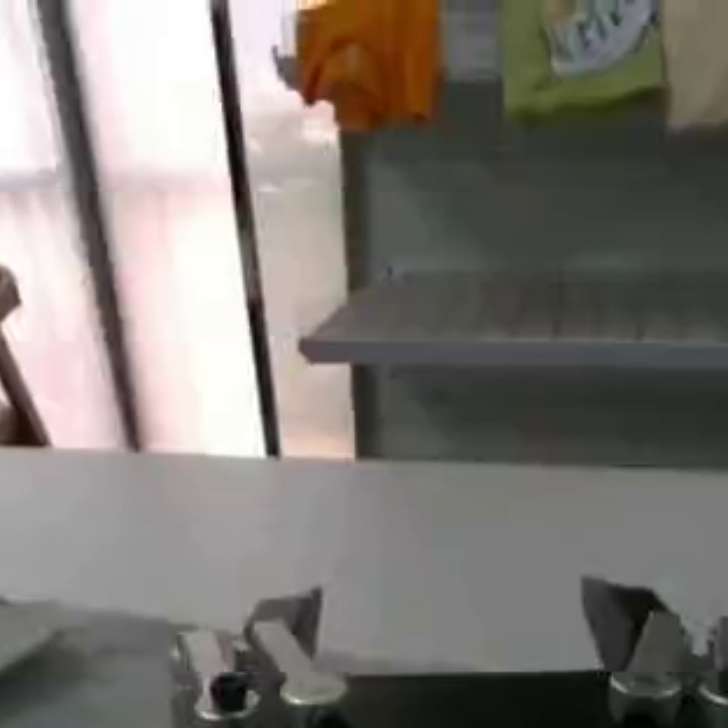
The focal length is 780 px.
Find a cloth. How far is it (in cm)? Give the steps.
Pixel: (369, 40)
Endpoints: (299, 65), (439, 65)
Apparent size = 439 − 299 = 140 px
Real size ≈ 17.9 cm
Distance from the camera = focal length × real size / apparent size = 780 × 17.9 / 140 = 99.7 cm
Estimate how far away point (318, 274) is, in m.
1.675
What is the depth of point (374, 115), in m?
0.975
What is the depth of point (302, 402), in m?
1.804
